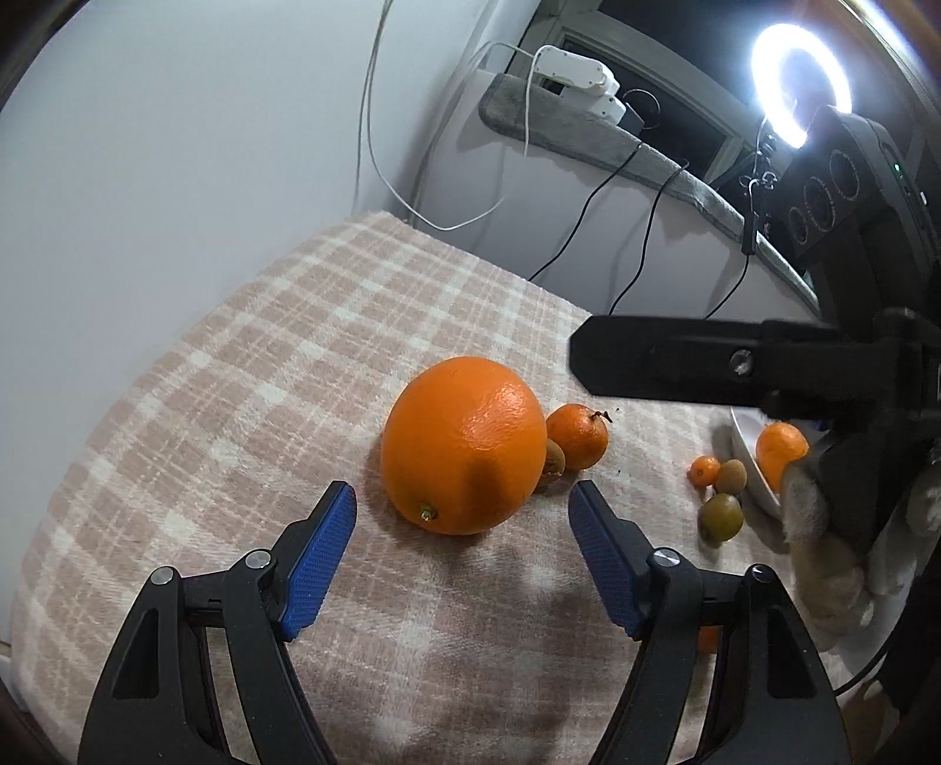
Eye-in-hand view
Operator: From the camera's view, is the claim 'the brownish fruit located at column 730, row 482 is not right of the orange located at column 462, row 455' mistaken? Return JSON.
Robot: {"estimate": "yes"}
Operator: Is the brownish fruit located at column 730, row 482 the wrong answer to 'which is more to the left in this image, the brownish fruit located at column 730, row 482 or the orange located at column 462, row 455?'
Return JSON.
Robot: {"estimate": "yes"}
